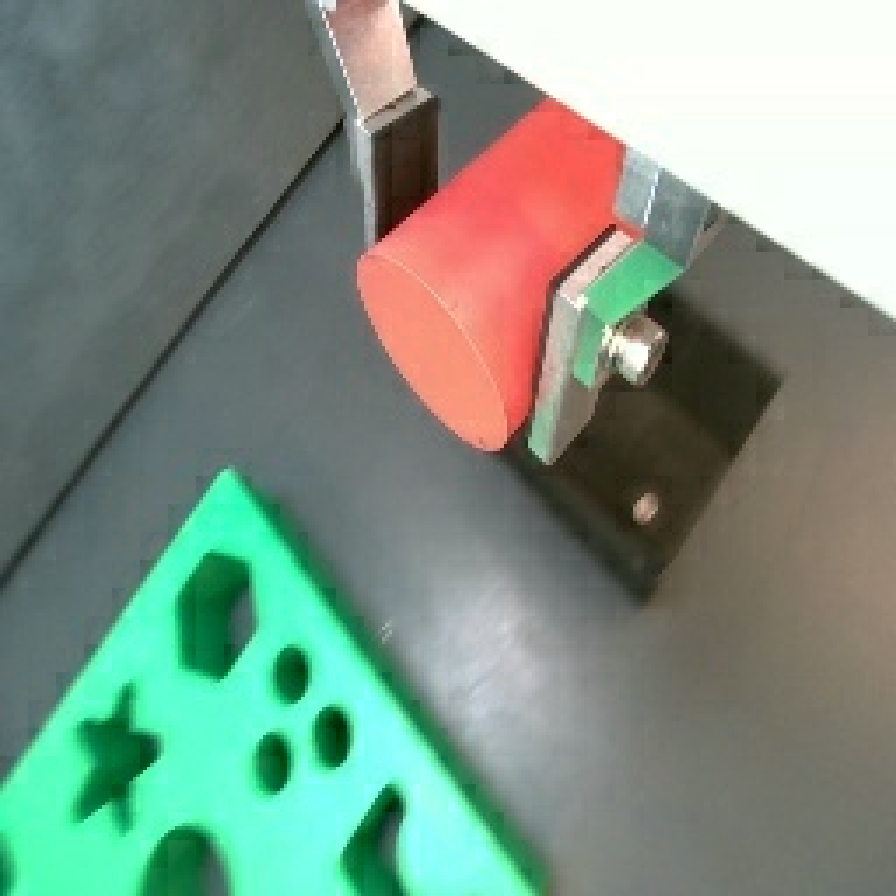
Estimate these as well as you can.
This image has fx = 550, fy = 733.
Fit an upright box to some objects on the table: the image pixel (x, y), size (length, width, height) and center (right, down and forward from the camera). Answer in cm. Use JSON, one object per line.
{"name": "black metal plate", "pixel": [649, 463], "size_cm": [11.0, 7.7, 6.8], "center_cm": [9.9, -0.6, 27.5]}

